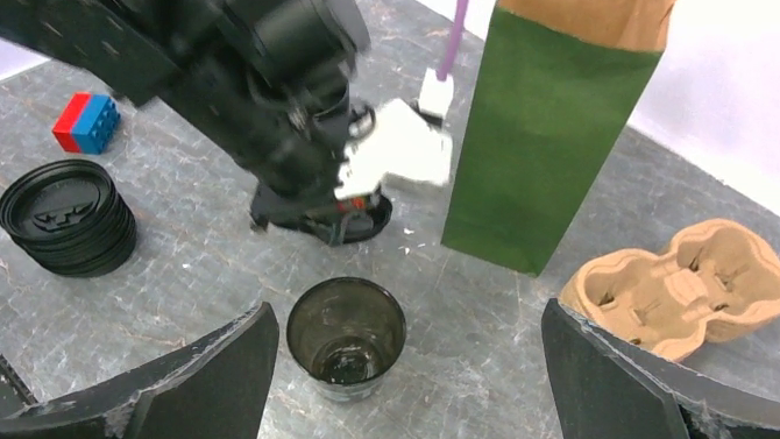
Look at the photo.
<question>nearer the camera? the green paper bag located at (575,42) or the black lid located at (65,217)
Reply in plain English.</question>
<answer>Between the green paper bag located at (575,42) and the black lid located at (65,217), the one closer to the camera is the green paper bag.</answer>
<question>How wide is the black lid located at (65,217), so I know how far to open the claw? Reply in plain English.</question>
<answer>The real width of the black lid located at (65,217) is roughly 8.8 centimetres.</answer>
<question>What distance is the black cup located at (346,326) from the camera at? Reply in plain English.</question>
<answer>In this image, the depth of the black cup located at (346,326) is roughly 44.8 centimetres.</answer>
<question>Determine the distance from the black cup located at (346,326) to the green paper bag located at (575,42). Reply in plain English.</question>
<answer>From the black cup located at (346,326) to the green paper bag located at (575,42) it is 28.7 centimetres.</answer>
